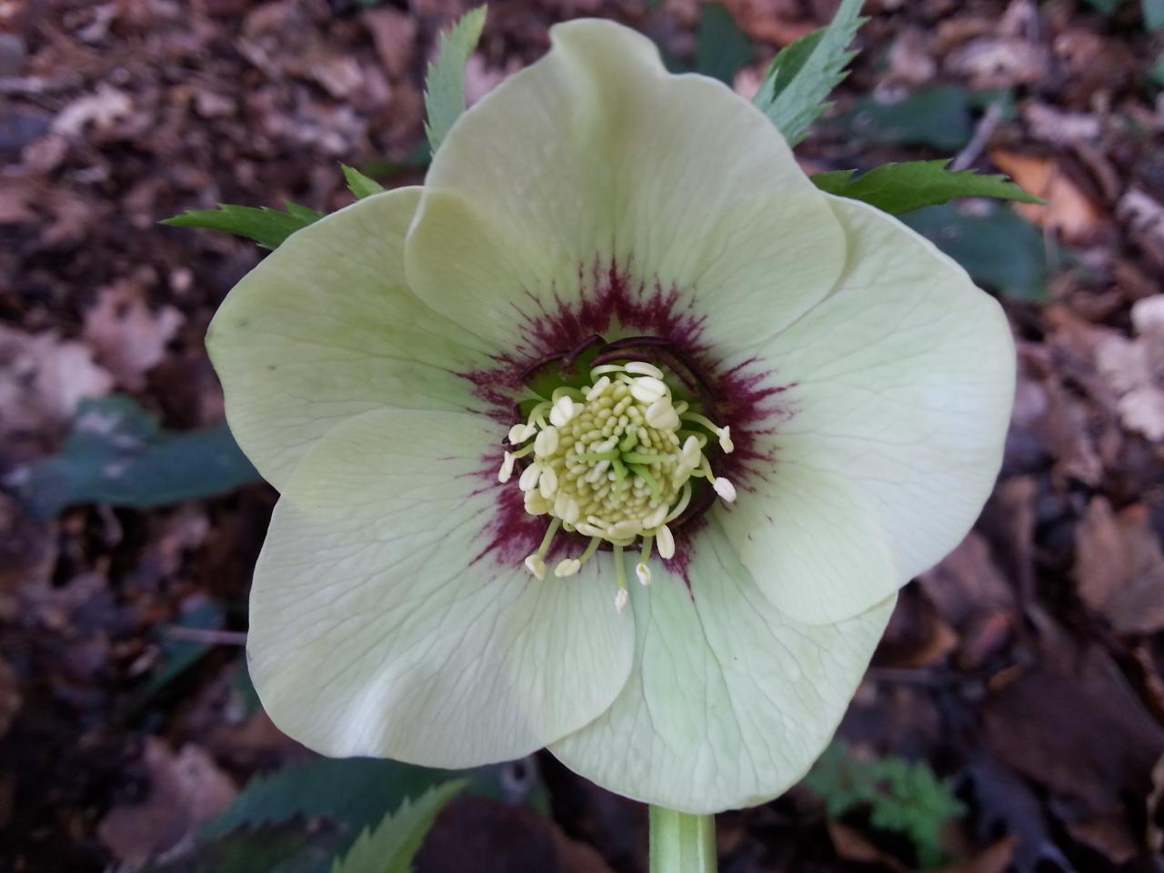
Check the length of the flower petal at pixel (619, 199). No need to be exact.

Probably 3 centimeters.

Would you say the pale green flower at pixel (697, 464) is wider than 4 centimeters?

yes

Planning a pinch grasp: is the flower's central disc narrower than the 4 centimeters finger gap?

yes

